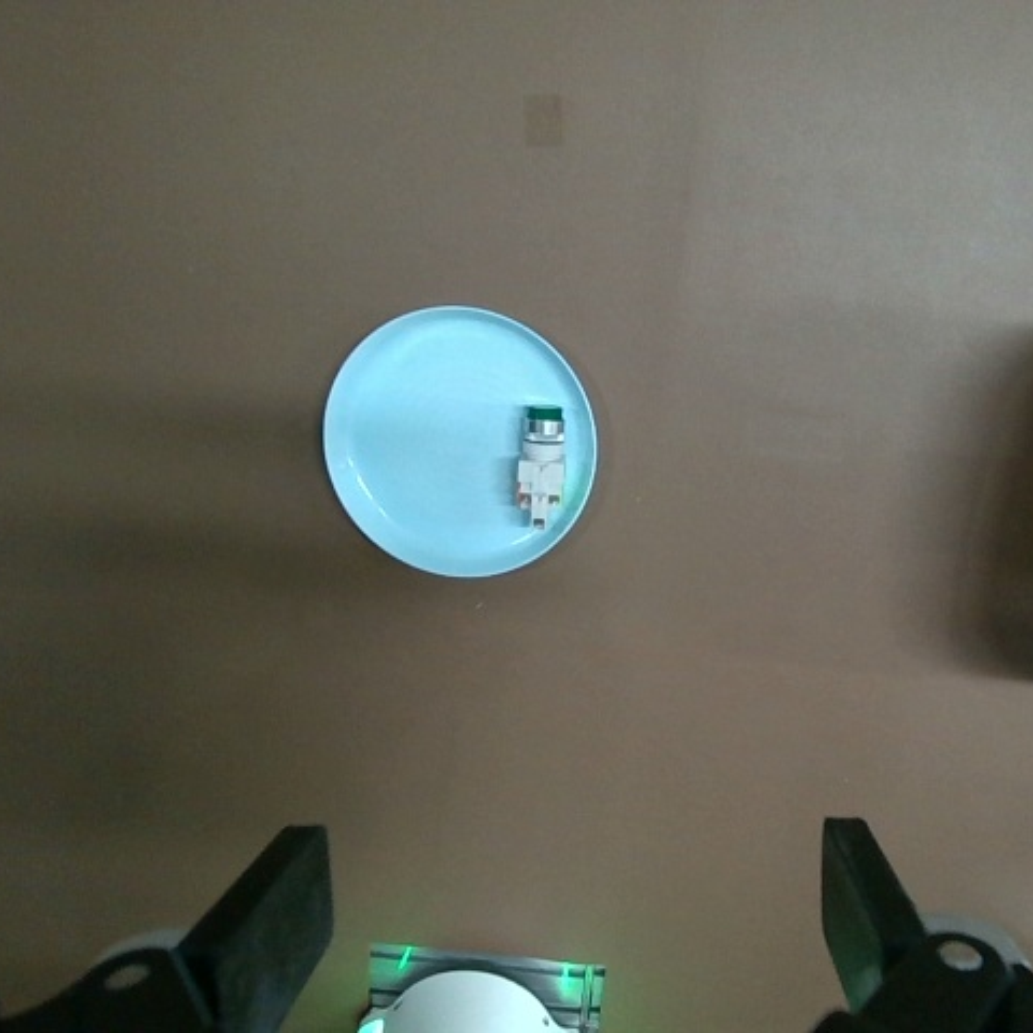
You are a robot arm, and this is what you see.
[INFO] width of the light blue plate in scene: 0.186 m
